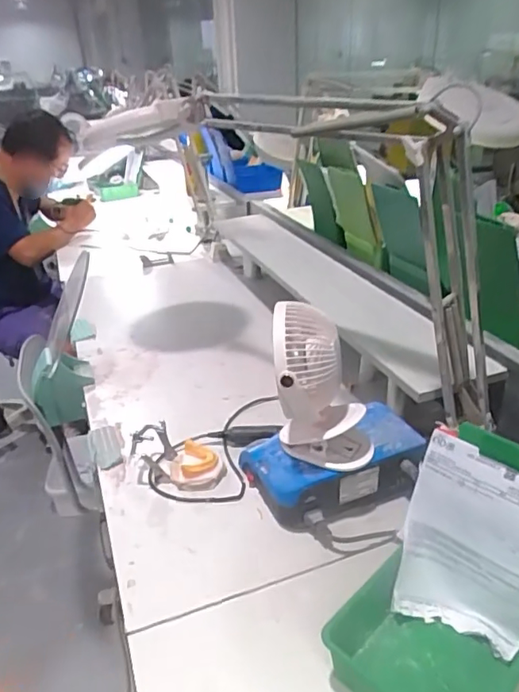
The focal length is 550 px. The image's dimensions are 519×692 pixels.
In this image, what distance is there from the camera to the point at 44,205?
7.421 ft

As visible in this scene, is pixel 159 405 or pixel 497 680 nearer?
pixel 497 680

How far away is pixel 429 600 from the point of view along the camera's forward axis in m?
0.600

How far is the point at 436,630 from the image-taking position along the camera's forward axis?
1.906 ft

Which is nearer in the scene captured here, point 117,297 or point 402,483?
point 402,483

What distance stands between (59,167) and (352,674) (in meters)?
1.935

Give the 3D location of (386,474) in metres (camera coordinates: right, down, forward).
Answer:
(0.175, 0.177, 0.758)

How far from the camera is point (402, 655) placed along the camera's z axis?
556 millimetres

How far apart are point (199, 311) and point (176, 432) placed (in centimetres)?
45.0

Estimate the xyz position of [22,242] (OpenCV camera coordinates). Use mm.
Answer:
(-813, -356, 1885)

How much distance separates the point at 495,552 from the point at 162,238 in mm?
1641

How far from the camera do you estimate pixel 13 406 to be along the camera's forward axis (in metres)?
2.292

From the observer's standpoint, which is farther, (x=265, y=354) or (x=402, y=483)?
(x=265, y=354)

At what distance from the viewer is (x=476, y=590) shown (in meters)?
0.575

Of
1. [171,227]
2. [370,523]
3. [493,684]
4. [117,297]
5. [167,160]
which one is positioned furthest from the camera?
[167,160]

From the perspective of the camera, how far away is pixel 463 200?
24.75 inches

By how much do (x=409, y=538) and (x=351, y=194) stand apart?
0.742 m

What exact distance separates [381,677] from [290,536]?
7.92 inches

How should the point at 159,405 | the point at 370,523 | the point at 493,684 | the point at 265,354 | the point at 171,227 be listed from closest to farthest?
the point at 493,684 → the point at 370,523 → the point at 159,405 → the point at 265,354 → the point at 171,227

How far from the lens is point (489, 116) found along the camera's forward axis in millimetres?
1062

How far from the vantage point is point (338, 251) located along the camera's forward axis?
1.261 m

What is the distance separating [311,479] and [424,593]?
177mm

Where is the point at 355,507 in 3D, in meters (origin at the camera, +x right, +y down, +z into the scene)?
(0.129, 0.218, 0.741)
